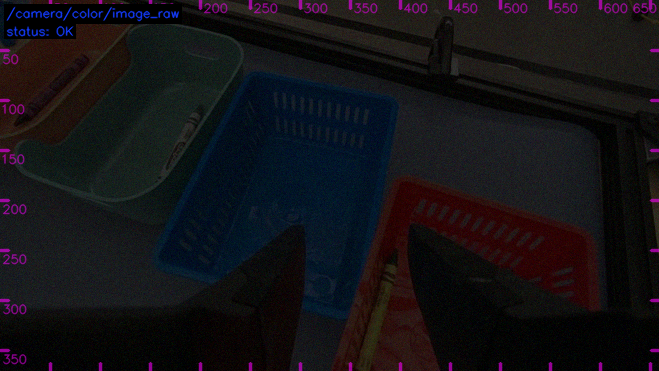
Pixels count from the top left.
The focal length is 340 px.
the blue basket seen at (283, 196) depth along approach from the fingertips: 0.142 m
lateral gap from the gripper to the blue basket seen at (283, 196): Left 0.045 m
